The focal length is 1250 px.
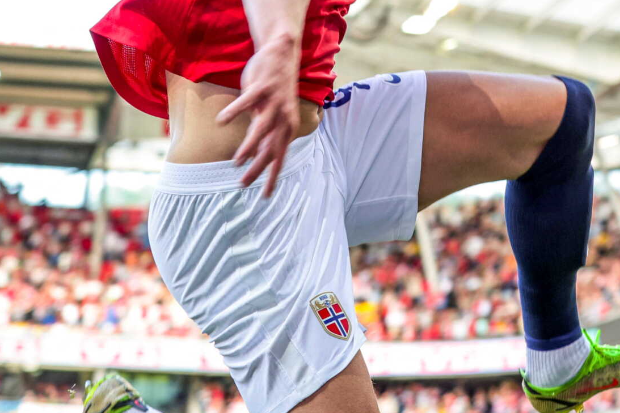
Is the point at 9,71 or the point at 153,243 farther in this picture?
the point at 9,71

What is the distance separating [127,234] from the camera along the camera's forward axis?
29.6 meters

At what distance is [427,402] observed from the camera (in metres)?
27.7

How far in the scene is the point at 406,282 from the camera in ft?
95.4

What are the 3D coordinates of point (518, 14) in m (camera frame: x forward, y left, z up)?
(23.95, -4.06, 3.74)

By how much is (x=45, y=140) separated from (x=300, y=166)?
27.1m

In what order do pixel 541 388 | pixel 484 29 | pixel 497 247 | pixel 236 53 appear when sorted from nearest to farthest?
pixel 236 53 < pixel 541 388 < pixel 484 29 < pixel 497 247

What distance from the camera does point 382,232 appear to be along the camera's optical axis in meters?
2.69

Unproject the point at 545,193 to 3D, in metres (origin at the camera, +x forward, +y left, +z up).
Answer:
(2.70, -0.51, 0.03)

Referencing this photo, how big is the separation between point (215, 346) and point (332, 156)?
439 mm

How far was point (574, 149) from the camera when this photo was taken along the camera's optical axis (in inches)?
105

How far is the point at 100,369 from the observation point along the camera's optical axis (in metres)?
26.5

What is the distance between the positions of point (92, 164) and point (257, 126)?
91.9 ft

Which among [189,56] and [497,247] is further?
[497,247]

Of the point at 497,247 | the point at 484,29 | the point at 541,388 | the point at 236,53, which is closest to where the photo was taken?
the point at 236,53

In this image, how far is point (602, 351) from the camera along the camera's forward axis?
286 centimetres

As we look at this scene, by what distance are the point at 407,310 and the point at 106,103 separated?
8151 mm

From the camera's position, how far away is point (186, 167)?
7.79 ft

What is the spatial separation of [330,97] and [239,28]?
12.9 inches

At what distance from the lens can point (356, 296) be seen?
93.1 feet

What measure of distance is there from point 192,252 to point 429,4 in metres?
21.7

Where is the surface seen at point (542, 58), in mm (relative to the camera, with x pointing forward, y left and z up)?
(24402, -4598, 2934)

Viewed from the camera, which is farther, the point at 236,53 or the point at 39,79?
the point at 39,79
